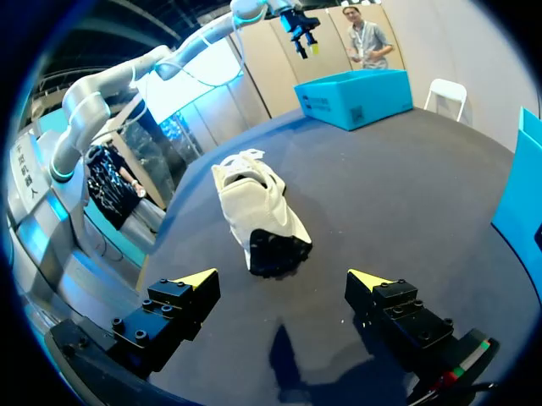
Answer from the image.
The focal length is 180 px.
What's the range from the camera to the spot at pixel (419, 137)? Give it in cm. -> 30.0 cm.
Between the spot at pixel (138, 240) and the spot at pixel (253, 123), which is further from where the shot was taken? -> The spot at pixel (253, 123).
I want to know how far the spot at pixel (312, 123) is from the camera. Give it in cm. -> 57.6 cm.
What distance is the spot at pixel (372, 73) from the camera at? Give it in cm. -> 48.9 cm.
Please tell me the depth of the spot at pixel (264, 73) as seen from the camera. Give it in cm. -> 156.1 cm.
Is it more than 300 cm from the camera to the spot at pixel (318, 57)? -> No.
